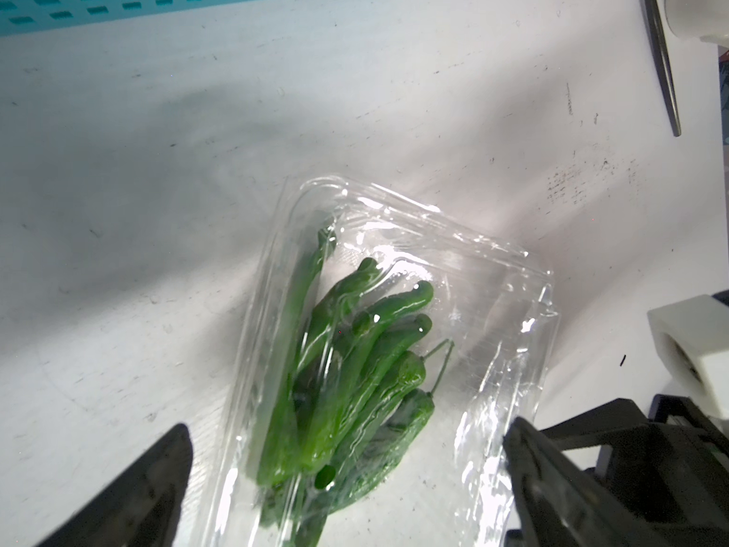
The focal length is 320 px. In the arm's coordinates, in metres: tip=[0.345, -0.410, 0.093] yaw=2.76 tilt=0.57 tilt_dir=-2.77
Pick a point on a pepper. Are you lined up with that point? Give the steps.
Pepper: at (343, 365)
Going straight down, the gripper lands at: (301, 378)
Gap right in the picture ≈ 0.017 m
Gap up in the picture ≈ 0.004 m
Picture right, in the arm's axes = (cos(yaw), sin(yaw)) = (cos(2.76), sin(2.76)) = (-0.928, 0.372)
Picture up, in the arm's axes = (-sin(yaw), cos(yaw)) = (-0.372, -0.928)
Move = gap right × picture right + gap up × picture up = 0.017 × (-0.928, 0.372) + 0.004 × (-0.372, -0.928) = (-0.017, 0.003) m
New position = tip + move = (0.345, -0.410) + (-0.017, 0.003) = (0.328, -0.407) m
Length of the move = √((-0.017)² + 0.003²) = 0.017 m
Lined up (within 0.02 m)? 0.017 < 0.02, so yes
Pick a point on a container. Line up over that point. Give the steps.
Container: at (440, 500)
Going straight down, the gripper lands at: (301, 378)
Gap right in the picture ≈ 0.107 m
Gap up in the picture ≈ -0.117 m
Picture right, in the arm's axes = (cos(yaw), sin(yaw)) = (cos(2.76), sin(2.76)) = (-0.928, 0.372)
Picture up, in the arm's axes = (-sin(yaw), cos(yaw)) = (-0.372, -0.928)
Move = gap right × picture right + gap up × picture up = 0.107 × (-0.928, 0.372) + (-0.117) × (-0.372, -0.928) = (-0.056, 0.148) m
New position = tip + move = (0.345, -0.410) + (-0.056, 0.148) = (0.289, -0.262) m
Length of the move = √((-0.056)² + 0.148²) = 0.158 m
Already lined up (within 0.02 m)? 0.158 ≥ 0.02, so no
